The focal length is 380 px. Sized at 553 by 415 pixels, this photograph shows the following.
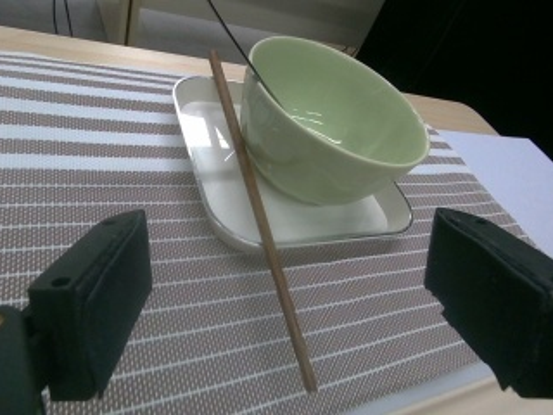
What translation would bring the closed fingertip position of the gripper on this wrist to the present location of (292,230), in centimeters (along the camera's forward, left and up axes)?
(11.8, -0.7, -0.7)

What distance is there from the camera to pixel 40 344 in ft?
0.20

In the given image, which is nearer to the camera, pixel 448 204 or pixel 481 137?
pixel 448 204

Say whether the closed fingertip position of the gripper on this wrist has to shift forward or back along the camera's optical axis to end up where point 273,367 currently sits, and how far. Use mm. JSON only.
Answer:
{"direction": "forward", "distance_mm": 61}

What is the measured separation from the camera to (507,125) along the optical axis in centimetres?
128.7

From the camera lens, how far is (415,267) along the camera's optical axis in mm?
261

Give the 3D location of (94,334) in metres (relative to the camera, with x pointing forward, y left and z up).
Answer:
(0.065, 0.033, -0.023)

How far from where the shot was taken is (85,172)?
20.2 cm

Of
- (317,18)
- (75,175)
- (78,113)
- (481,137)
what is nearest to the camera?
(75,175)

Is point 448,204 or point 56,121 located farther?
point 448,204

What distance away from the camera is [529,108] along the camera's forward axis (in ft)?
4.04

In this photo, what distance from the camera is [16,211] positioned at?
0.17m

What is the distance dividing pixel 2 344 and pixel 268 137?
168 millimetres

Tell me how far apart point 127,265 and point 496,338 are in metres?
0.08

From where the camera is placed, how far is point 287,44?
251mm

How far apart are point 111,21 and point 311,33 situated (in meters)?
0.87

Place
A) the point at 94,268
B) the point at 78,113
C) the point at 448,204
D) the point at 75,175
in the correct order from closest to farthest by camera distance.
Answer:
the point at 94,268, the point at 75,175, the point at 78,113, the point at 448,204

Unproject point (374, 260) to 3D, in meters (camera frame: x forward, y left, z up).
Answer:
(0.248, -0.063, -0.034)

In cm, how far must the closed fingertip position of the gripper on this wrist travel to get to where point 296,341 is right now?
8.0

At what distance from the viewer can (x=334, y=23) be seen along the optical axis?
1736 millimetres

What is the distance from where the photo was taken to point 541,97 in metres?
1.21

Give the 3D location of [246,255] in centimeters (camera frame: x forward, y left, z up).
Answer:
(20.9, 1.7, -2.7)

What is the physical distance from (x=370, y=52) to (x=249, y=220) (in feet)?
4.28

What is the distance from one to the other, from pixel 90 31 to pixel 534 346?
176.7cm

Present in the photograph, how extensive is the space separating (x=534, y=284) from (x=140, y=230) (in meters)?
0.08

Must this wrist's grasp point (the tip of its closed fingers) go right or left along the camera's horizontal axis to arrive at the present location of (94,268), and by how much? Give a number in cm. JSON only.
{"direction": "left", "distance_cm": 3.7}

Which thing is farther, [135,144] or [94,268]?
[135,144]
